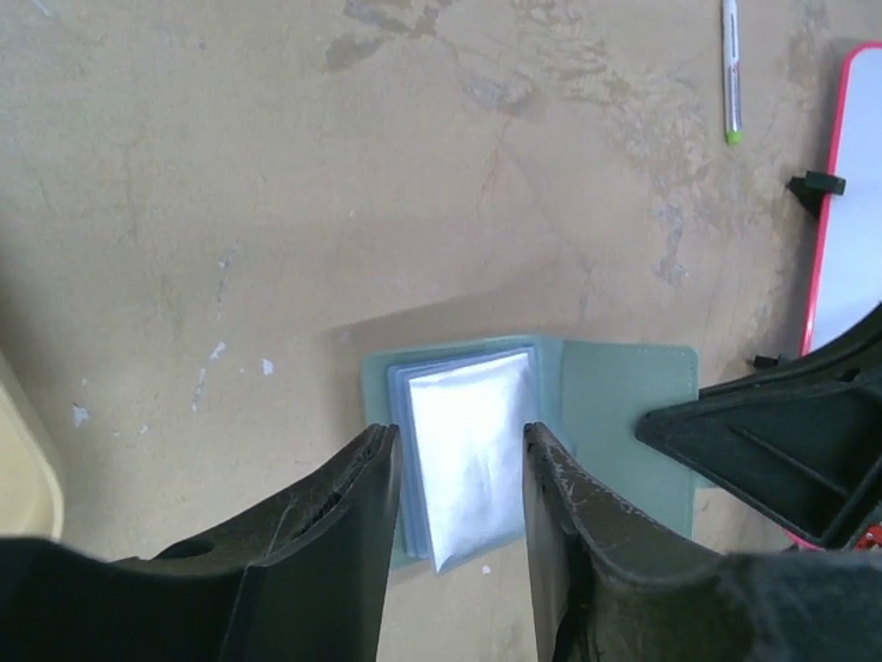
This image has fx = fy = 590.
### So is the pen seen at column 728, row 62 left of the fingers, or right of them?
Right, as far as I can tell.

